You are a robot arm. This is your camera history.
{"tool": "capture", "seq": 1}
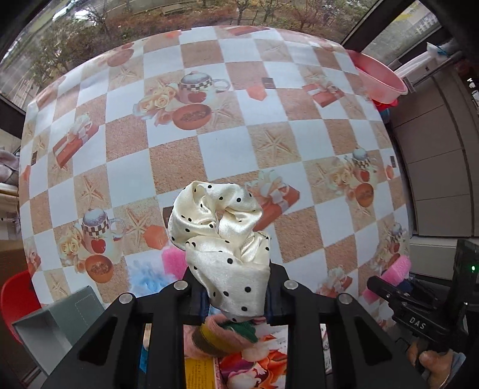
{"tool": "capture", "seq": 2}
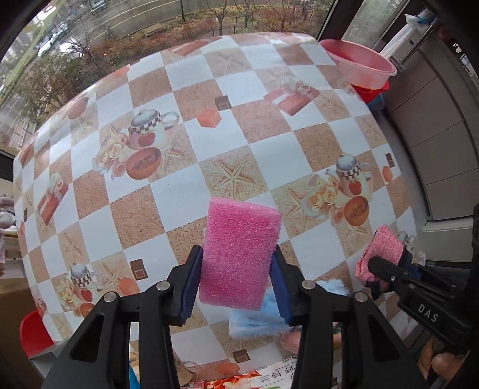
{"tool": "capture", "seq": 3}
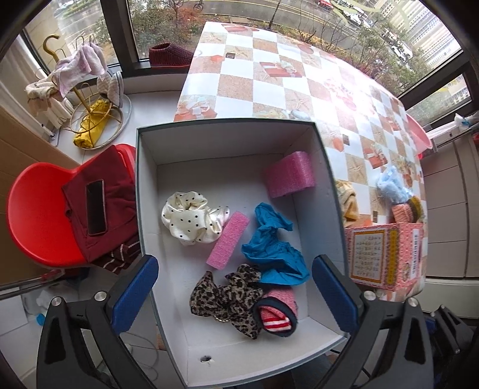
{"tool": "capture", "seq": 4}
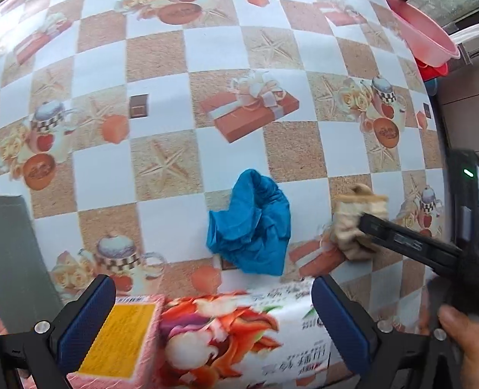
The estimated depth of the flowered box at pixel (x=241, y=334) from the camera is 6.3in.
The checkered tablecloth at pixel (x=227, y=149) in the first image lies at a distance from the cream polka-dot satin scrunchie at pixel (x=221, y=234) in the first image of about 6.0in.
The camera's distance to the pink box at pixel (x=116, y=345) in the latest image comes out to 4.7in.
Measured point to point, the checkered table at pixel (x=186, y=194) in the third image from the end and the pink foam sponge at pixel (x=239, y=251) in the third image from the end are 5.0in apart.
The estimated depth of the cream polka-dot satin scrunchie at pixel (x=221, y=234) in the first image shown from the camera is 4.0in.
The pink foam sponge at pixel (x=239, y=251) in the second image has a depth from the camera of 4.2in.
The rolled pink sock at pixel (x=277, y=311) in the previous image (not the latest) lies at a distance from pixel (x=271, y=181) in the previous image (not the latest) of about 6.9in.
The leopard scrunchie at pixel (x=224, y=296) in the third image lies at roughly 7.7in from the camera.
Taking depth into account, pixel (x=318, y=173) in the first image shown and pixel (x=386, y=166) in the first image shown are 7.4in apart.
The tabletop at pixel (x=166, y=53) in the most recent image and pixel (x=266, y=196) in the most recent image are 7.3in apart.
